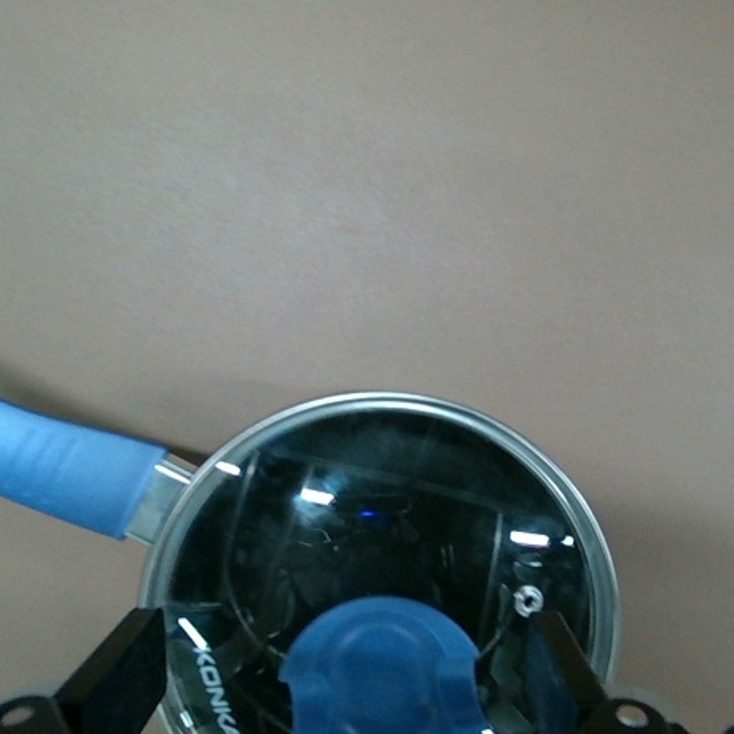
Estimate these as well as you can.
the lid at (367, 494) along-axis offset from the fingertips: 55 mm
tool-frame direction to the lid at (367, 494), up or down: up
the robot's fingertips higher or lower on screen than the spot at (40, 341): lower
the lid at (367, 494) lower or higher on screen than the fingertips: higher
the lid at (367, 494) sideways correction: 3 mm to the right
